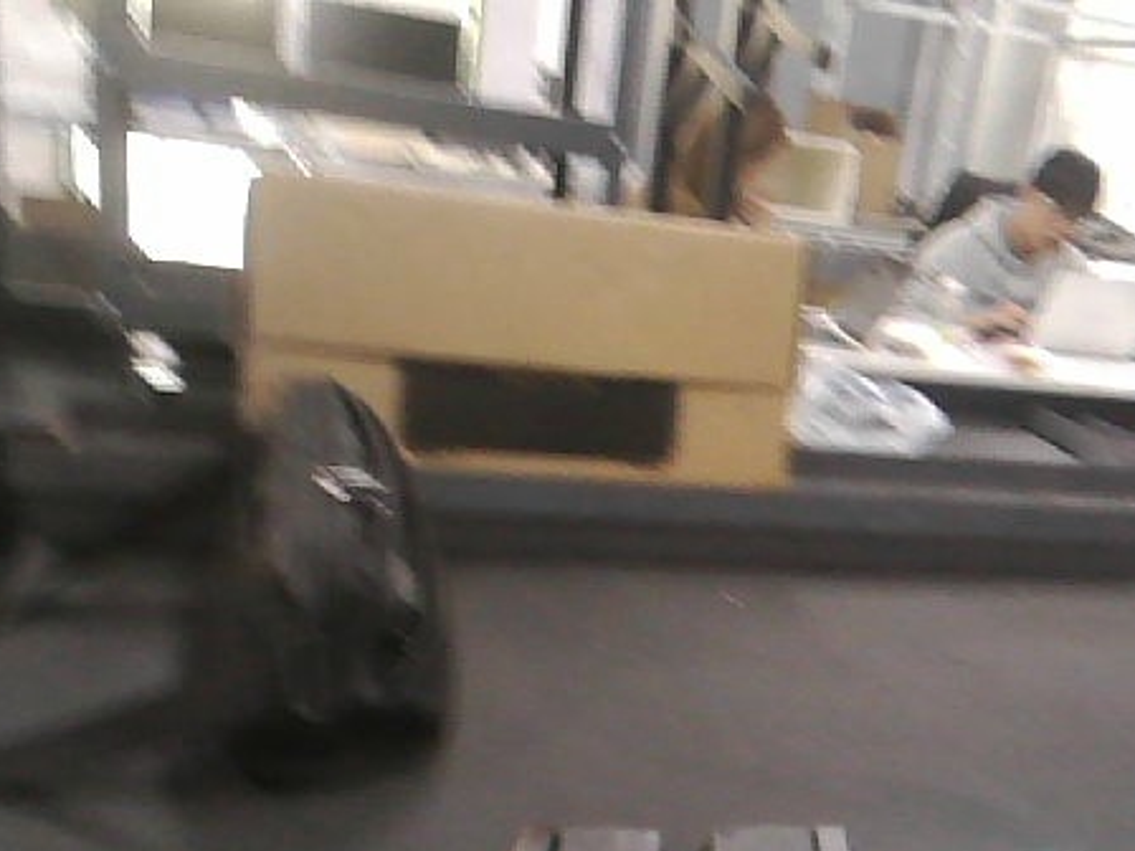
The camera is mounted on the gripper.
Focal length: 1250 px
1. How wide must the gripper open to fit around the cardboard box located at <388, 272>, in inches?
Something like 5.2 inches.
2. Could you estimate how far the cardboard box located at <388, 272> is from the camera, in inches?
It's 39.3 inches away.
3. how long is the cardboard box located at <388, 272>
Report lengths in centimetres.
I'd guess 46.1 centimetres.
